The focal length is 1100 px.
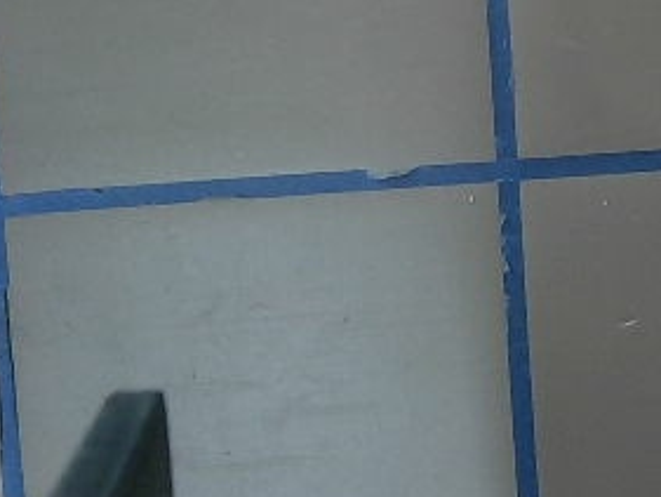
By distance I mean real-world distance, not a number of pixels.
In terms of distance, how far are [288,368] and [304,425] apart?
27mm

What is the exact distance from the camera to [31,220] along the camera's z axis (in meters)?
0.519

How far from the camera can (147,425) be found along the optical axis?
0.138 meters

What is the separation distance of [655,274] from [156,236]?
0.746 ft

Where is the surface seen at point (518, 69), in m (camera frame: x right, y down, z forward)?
(0.084, -0.080, 0.484)

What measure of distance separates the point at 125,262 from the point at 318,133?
107 millimetres

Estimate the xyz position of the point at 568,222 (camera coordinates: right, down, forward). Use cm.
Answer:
(10.7, -1.1, 49.1)

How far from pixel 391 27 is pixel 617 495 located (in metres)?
0.237

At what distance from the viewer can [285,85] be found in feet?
1.631

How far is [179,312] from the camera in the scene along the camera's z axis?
51.7 cm

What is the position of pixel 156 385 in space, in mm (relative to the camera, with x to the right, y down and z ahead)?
(-79, 62, 523)

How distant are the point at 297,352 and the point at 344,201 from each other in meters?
0.073

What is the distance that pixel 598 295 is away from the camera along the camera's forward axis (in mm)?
494

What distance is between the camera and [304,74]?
495mm

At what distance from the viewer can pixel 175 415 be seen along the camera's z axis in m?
0.524

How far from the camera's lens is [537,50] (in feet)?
1.582

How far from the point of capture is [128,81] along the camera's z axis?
1.656 feet

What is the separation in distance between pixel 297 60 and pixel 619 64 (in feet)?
0.476
